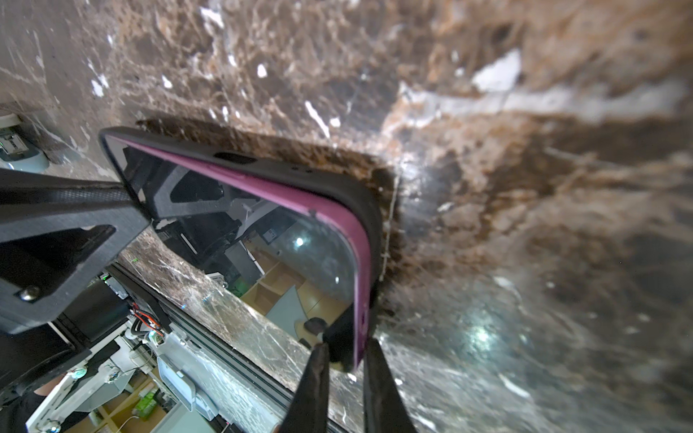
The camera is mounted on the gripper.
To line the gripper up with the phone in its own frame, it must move 1.4 inches up.
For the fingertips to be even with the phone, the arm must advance 0.6 inches.
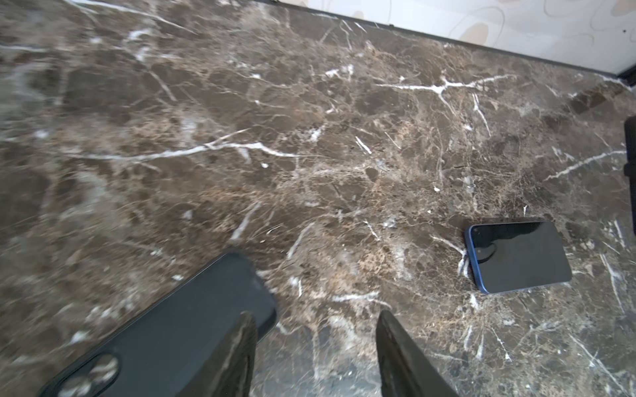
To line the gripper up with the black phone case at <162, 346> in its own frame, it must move 3.2 inches down.
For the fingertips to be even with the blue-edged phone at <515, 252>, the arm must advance 5.6 inches.
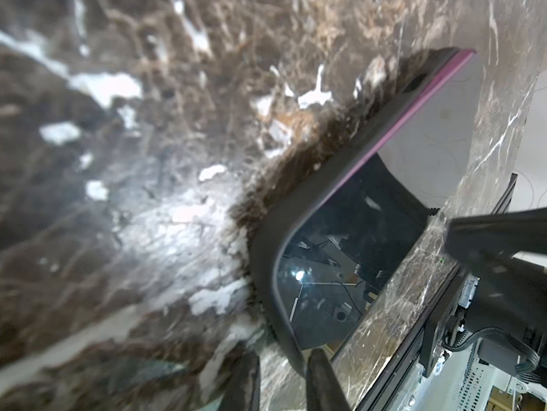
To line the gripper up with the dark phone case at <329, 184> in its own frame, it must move 2.1 inches up.
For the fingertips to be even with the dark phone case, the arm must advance 0.7 inches.
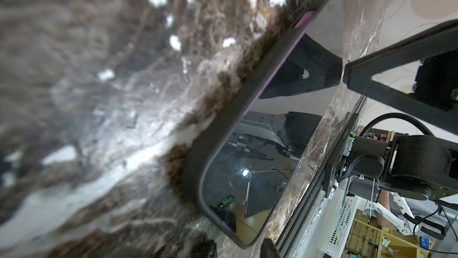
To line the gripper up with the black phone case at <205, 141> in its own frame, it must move 2.2 inches up.
